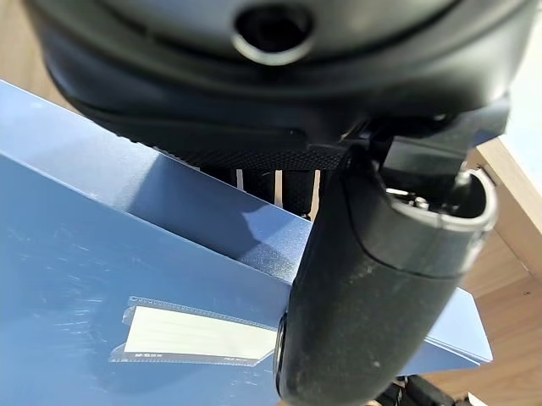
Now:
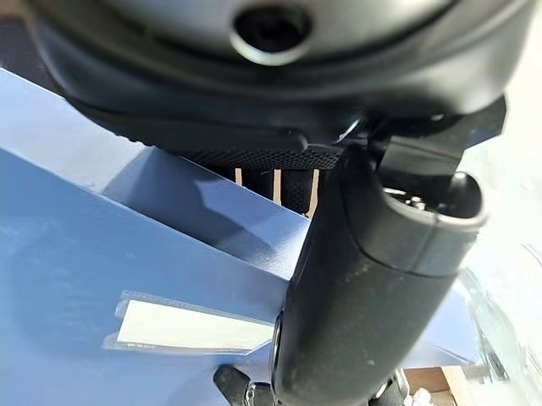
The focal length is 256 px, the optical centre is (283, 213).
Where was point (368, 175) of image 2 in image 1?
on the gripper
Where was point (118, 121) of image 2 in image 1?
on the gripper
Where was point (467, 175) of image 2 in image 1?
on the gripper
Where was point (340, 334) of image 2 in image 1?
moved
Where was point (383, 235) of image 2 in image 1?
on the gripper
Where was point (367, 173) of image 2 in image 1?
on the gripper
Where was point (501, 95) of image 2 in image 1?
on the gripper
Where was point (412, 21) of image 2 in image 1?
on the gripper
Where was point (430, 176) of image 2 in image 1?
on the gripper
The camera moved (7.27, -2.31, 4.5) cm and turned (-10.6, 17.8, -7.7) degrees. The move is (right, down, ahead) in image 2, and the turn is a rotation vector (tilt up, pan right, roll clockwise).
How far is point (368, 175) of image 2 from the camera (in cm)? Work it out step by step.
In image 1: it moves with the camera, so can't triangulate
Depth by eye ≈ 6.8 cm
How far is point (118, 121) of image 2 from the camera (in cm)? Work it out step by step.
In image 1: it moves with the camera, so can't triangulate
Depth by eye ≈ 6.4 cm
